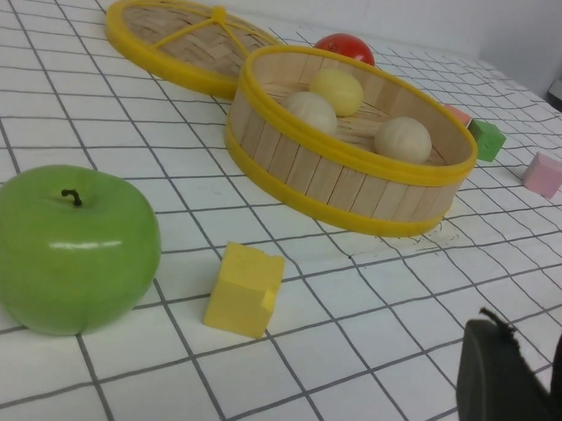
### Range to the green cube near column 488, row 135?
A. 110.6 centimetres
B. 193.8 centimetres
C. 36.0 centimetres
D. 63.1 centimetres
D

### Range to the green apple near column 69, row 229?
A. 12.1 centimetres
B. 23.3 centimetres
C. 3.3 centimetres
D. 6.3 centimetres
B

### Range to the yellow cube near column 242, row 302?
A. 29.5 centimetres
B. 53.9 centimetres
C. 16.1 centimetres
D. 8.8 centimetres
A

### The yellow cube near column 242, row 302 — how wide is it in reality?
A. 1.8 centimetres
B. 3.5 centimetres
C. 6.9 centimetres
B

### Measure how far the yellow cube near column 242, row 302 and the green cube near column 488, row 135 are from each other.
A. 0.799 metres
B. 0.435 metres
B

